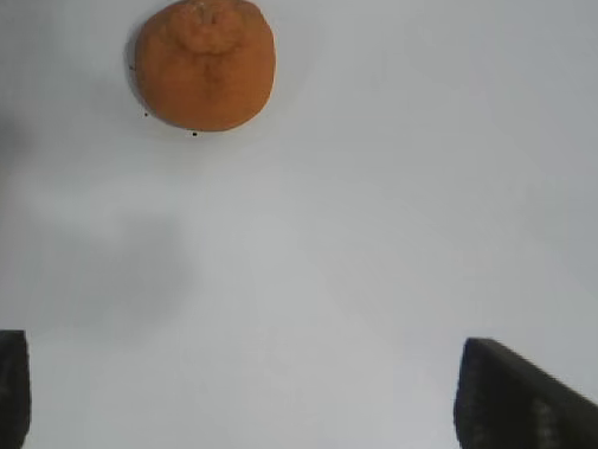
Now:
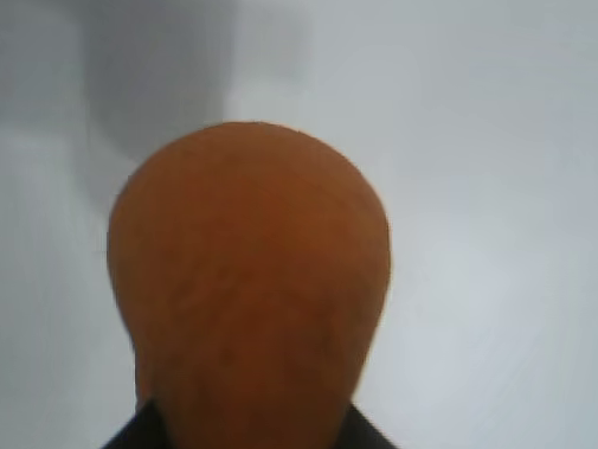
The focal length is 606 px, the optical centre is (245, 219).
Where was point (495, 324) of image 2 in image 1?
[403, 10]
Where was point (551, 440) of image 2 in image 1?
[464, 115]
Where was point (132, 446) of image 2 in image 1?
on the gripper
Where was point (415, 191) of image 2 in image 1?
out of view
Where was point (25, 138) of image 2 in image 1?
out of view
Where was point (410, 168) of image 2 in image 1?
out of view
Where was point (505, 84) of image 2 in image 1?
out of view
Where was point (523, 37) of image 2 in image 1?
out of view
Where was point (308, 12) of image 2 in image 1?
out of view
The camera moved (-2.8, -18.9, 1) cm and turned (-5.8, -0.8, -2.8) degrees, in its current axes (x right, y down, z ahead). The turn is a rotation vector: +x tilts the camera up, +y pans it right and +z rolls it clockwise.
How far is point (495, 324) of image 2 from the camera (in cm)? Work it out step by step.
In image 1: (403, 10)
Lens distortion: small
Without the rotation = (403, 10) rotated by (5.8, 0.8, 2.8) degrees = (431, -54)
Shift in y = -54 - 324 = -378 px
Pixels from centre = -54 - 219 = -273 px
Depth = (focal length * move down - pixels from centre * move ahead) / shift = (606 * (-18.9) - (-273) * 1) / (-378) = (-11453.4 - (-273)) / (-378) = -11180.4 / (-378) = 29.6 cm
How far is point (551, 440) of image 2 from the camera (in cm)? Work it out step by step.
In image 1: (464, 115)
Lens distortion: small
Without the rotation = (464, 115) rotated by (5.8, 0.8, 2.8) degrees = (485, 61)
Shift in y = 61 - 440 = -379 px
Pixels from centre = 61 - 219 = -158 px
Depth = (focal length * move down - pixels from centre * move ahead) / shift = (606 * (-18.9) - (-158) * 1) / (-379) = (-11453.4 - (-158)) / (-379) = -11295.4 / (-379) = 29.8 cm
